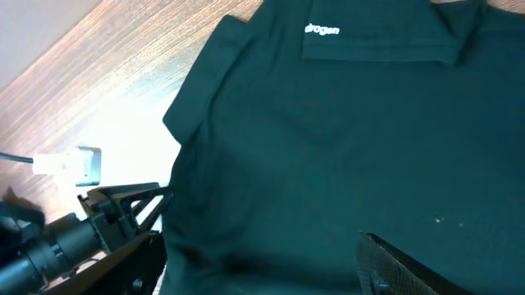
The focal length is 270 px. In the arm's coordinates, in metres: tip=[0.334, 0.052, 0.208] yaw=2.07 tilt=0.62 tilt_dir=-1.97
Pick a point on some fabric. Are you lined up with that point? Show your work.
Fabric: at (345, 121)
Going straight down, the gripper lands at: (339, 186)
Gap right in the picture ≈ 0.007 m
Gap up in the picture ≈ 0.073 m
Picture right, in the arm's axes = (cos(yaw), sin(yaw)) = (cos(2.07), sin(2.07)) = (-0.479, 0.878)
Picture up, in the arm's axes = (-sin(yaw), cos(yaw)) = (-0.878, -0.479)
Move = gap right · picture right + gap up · picture up = 0.007 · (-0.479, 0.878) + 0.073 · (-0.878, -0.479) = (-0.067, -0.029) m
New position = tip + move = (0.334, 0.052) + (-0.067, -0.029) = (0.267, 0.023) m
Distance to move = √((-0.067)² + (-0.029)²) = 0.073 m
Lined up (within 0.02 m)? 0.073 ≥ 0.02, so no
